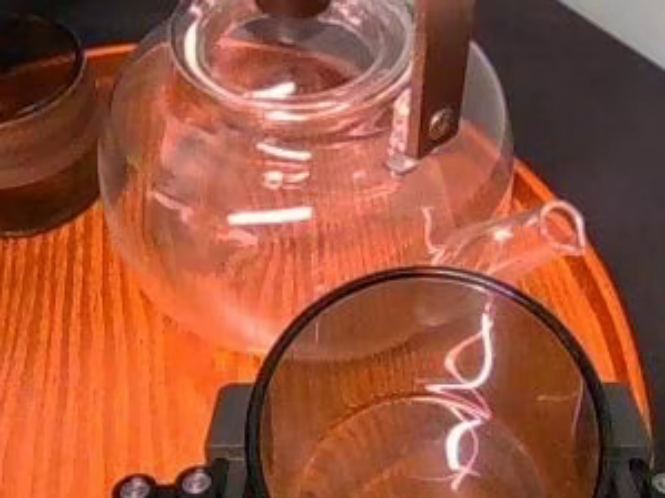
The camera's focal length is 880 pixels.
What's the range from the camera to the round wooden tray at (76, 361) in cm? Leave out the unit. 30.7
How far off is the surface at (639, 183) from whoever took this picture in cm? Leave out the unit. 35.8
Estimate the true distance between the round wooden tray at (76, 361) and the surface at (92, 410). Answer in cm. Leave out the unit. 2.1
